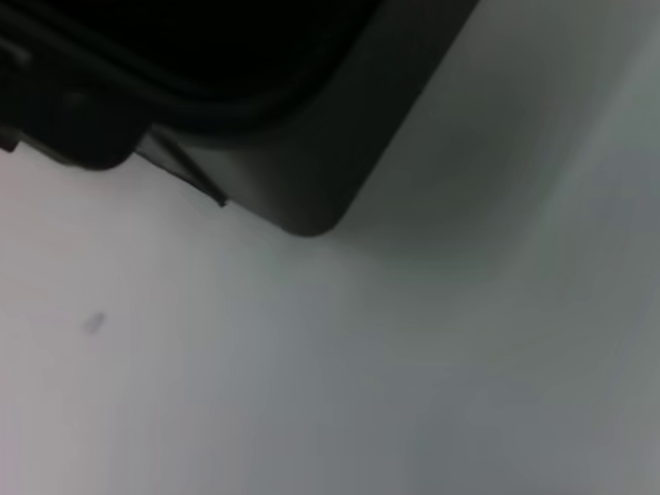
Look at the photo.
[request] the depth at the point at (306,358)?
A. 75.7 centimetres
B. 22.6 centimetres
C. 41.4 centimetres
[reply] B.
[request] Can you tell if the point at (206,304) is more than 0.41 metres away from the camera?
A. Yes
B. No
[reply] B.
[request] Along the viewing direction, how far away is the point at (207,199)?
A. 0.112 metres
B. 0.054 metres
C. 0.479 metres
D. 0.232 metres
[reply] D.
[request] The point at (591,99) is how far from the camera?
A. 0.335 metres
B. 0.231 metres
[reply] B.
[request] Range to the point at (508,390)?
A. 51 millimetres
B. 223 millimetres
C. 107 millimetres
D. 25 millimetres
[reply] B.
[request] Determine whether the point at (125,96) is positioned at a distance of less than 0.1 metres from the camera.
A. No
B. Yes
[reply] A.
